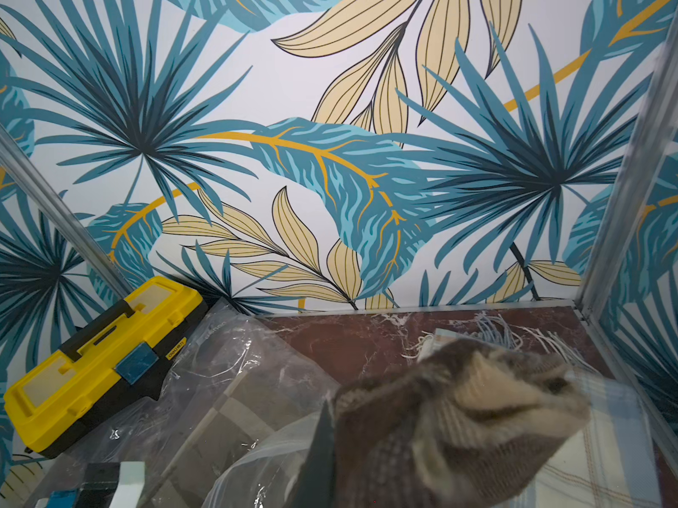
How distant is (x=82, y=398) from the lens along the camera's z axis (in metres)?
0.535

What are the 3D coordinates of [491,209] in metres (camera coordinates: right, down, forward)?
(0.306, -0.084, 0.572)

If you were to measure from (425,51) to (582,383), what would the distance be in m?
0.559

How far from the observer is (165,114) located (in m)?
0.550

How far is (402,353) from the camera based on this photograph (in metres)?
0.637

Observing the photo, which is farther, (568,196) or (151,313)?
(151,313)

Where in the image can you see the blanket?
(447, 418)

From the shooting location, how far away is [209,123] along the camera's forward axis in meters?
0.550

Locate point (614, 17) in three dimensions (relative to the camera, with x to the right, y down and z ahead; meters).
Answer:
(0.380, -0.304, 0.387)

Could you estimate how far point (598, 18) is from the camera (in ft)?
1.281

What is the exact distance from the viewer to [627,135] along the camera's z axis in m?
0.465

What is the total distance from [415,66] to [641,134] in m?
0.369

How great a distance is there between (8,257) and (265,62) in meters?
0.681

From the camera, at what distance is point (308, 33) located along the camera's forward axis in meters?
0.450

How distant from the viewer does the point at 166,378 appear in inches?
26.26

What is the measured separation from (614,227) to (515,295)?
0.746ft

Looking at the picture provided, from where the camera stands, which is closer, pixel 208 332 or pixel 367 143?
pixel 367 143

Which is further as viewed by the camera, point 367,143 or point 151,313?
point 151,313
